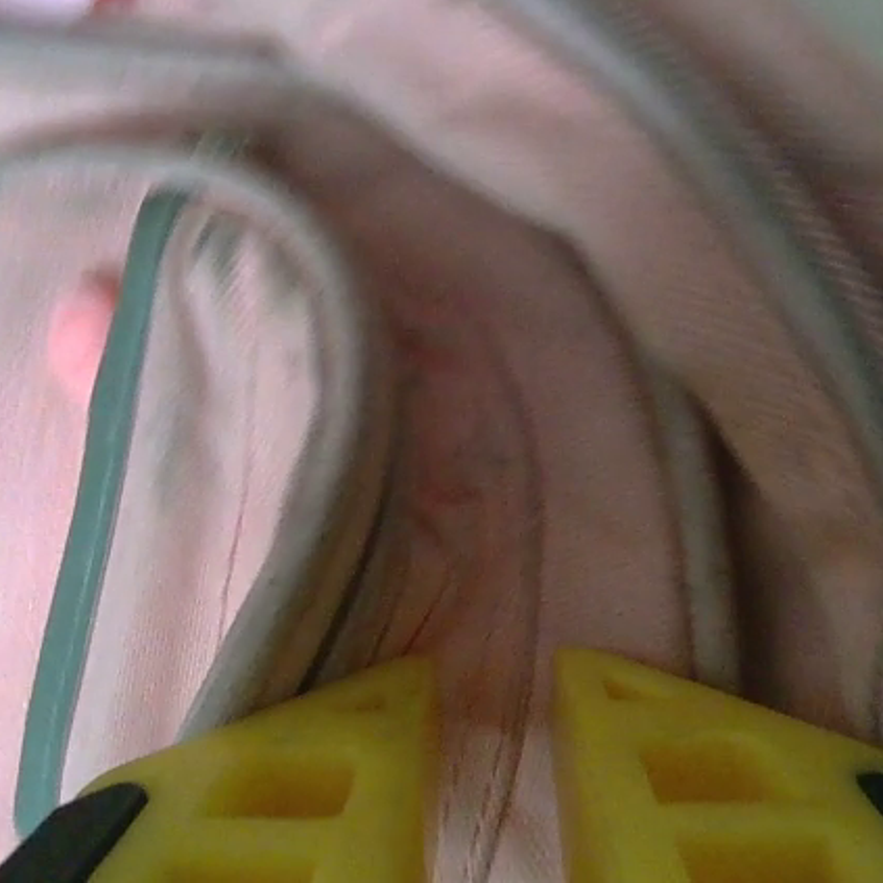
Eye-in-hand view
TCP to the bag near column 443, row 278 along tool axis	1.3 inches
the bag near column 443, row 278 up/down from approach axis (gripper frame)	1.5 inches up
